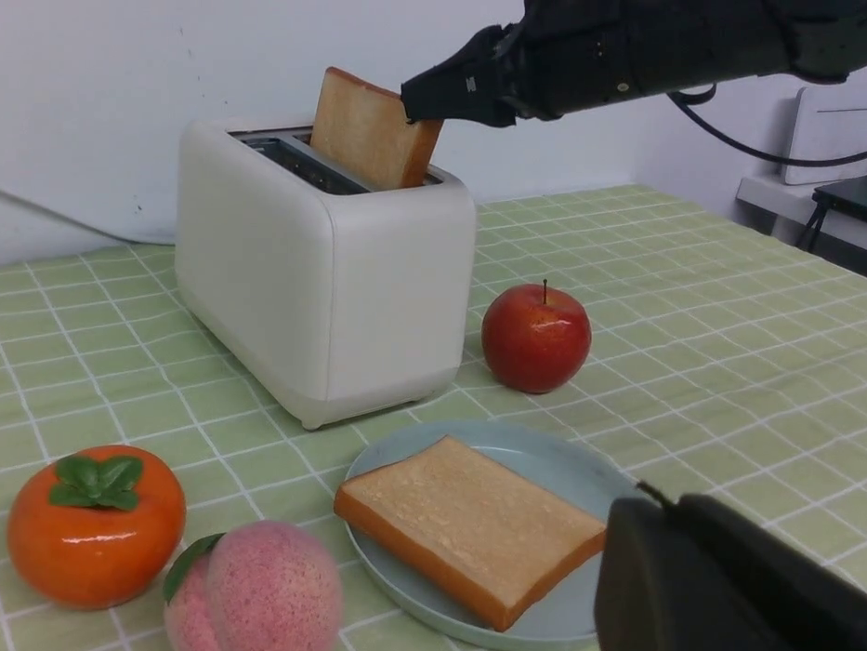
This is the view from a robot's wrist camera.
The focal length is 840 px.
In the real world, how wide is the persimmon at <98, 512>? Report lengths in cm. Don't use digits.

nine centimetres

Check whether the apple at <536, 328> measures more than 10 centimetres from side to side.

no

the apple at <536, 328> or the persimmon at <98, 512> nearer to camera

the persimmon

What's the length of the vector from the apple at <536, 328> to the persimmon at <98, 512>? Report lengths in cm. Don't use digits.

thirty-four centimetres

